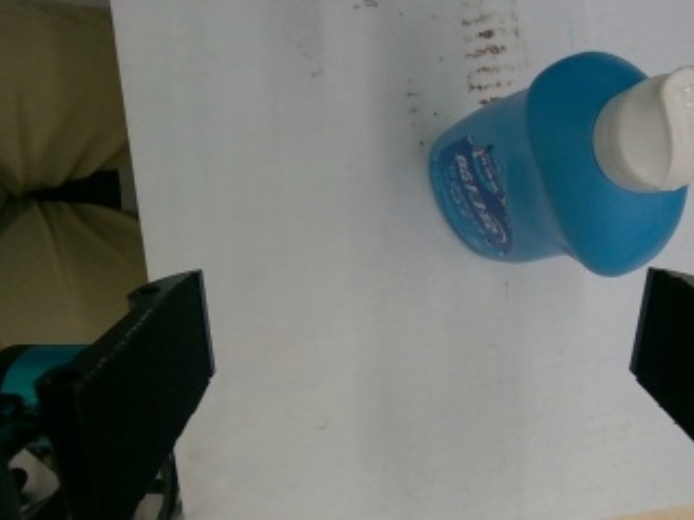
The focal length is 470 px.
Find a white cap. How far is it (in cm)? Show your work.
Location: (660, 120)
Edges: (641, 83), (676, 188)
Apparent size = √((676 − 641)² + (188 − 83)²) = 111 px
Physical size ≈ 3.4 cm
Distance from the camera = focal length × physical size ÷ apparent size = 470 × 3.4 ÷ 111 = 14.4 cm
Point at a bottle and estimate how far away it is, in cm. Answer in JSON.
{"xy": [564, 167], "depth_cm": 16.4}
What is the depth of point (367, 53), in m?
0.309
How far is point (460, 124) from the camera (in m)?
0.258
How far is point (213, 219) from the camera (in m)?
0.305
